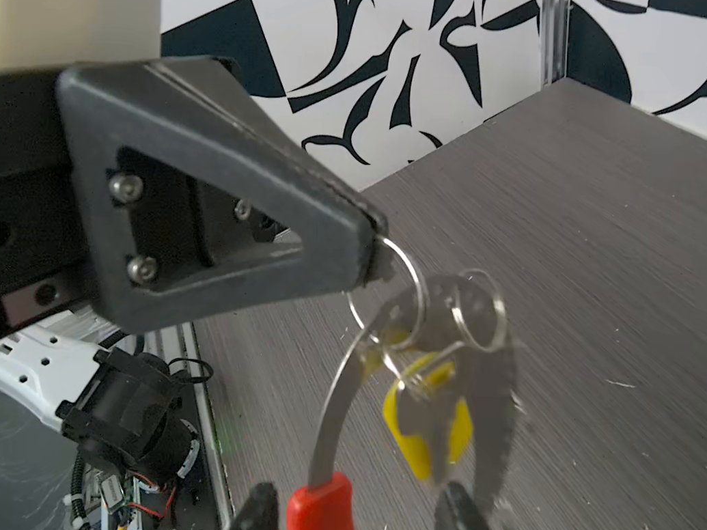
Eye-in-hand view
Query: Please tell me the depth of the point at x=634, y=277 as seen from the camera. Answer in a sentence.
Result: The point at x=634, y=277 sits about 49.5 centimetres away.
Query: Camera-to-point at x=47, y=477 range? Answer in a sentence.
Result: It's 52.9 centimetres away.
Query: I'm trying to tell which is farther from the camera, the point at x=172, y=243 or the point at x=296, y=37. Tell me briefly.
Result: Farther: the point at x=296, y=37
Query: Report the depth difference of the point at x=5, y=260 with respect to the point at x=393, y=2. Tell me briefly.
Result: Estimated -53.7 centimetres.
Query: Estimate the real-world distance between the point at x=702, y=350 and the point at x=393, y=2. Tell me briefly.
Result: Estimated: 55.7 centimetres.
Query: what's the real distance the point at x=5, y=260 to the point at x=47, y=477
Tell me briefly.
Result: Close to 53.8 centimetres.
